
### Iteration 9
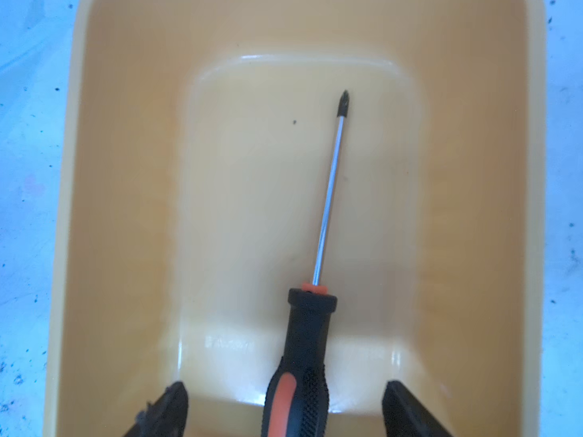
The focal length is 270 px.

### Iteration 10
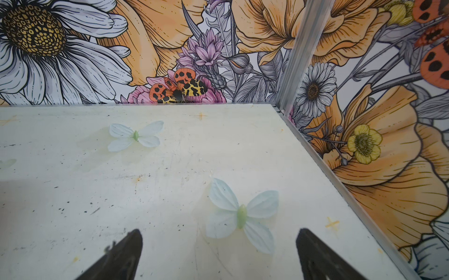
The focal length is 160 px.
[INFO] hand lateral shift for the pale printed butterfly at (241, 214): Right by 2.7 cm.
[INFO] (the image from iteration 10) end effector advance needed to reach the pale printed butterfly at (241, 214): 8.8 cm.
